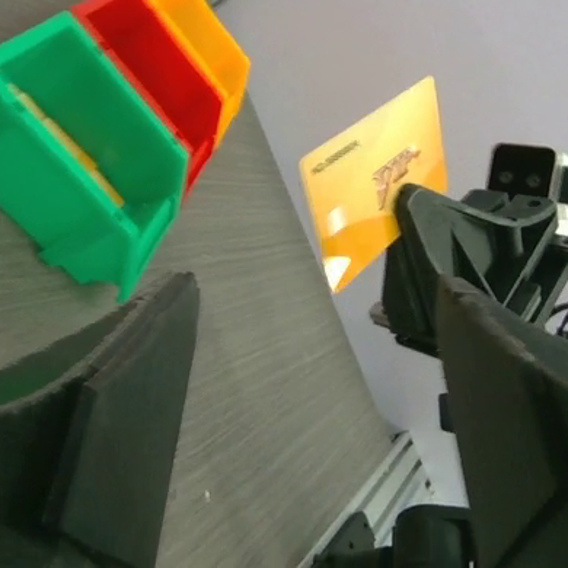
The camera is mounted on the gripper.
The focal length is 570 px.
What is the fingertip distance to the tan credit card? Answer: 2.6 in.
